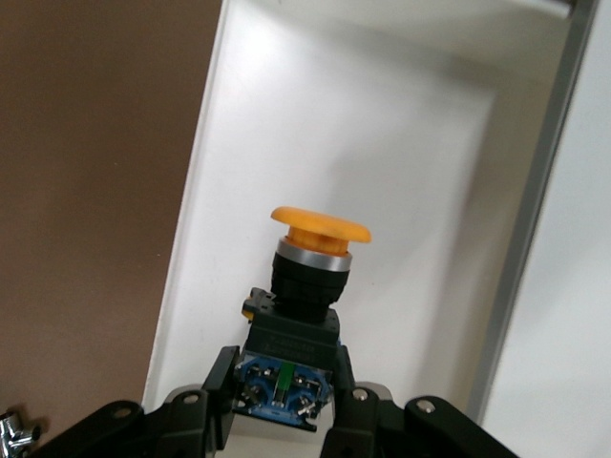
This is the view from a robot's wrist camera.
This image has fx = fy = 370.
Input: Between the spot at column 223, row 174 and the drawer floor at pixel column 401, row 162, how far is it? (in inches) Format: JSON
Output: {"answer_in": 4.2}
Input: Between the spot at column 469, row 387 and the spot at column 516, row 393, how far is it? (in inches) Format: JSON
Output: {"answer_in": 3.0}
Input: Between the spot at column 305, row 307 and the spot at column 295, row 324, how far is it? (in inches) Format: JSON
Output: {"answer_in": 0.3}
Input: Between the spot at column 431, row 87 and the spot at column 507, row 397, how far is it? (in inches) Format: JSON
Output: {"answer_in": 6.9}
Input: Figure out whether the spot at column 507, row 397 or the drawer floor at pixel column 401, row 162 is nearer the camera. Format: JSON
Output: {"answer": "spot at column 507, row 397"}
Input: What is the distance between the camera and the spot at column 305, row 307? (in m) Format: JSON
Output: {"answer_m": 0.134}
